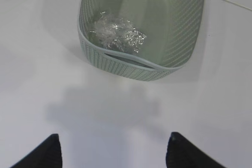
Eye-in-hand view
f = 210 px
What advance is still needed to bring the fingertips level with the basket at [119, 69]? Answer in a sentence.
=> The axial distance from the jaws to the basket at [119, 69] is 17.6 cm.
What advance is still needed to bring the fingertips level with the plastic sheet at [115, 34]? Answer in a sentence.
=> The axial distance from the jaws to the plastic sheet at [115, 34] is 23.0 cm.
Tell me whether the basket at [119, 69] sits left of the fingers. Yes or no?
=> no
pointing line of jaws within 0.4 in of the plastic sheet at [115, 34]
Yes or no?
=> no
